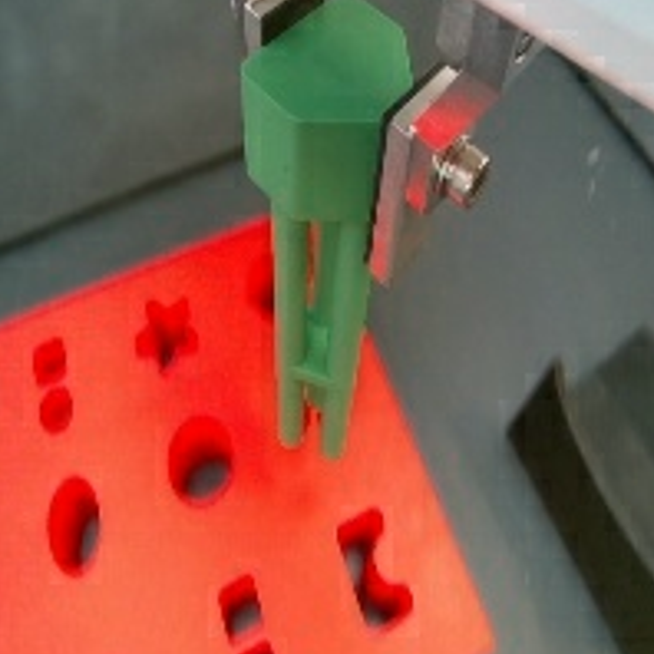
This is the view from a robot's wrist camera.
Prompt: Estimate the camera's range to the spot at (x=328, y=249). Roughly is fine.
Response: Looks like 17cm.

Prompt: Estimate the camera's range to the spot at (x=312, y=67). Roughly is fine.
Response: Looks like 12cm.

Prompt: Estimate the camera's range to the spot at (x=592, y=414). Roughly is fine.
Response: Looks like 36cm.

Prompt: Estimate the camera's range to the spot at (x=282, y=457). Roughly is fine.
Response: Looks like 29cm.

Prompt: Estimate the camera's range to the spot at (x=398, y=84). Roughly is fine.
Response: Looks like 12cm.

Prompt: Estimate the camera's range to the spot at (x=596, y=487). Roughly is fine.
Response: Looks like 29cm.

